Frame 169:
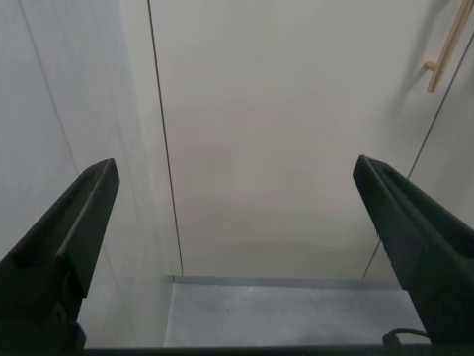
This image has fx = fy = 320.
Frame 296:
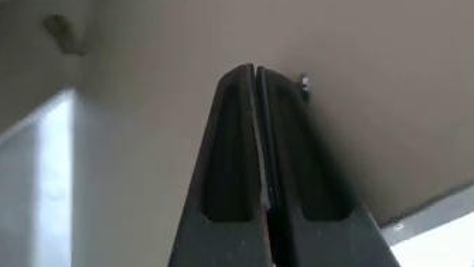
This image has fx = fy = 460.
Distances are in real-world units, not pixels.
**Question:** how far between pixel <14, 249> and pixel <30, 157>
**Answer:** 144mm

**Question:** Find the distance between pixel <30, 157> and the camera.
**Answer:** 735mm

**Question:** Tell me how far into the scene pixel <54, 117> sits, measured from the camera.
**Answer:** 778mm

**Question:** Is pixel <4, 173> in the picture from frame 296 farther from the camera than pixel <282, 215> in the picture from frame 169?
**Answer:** Yes

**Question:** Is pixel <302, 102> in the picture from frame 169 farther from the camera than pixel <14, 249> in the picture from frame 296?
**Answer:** No

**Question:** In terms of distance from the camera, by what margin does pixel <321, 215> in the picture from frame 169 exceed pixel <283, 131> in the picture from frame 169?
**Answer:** 115mm

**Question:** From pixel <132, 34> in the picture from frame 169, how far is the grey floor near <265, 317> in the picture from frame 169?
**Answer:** 645mm

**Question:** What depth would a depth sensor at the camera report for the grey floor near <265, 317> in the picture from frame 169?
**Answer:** 746mm

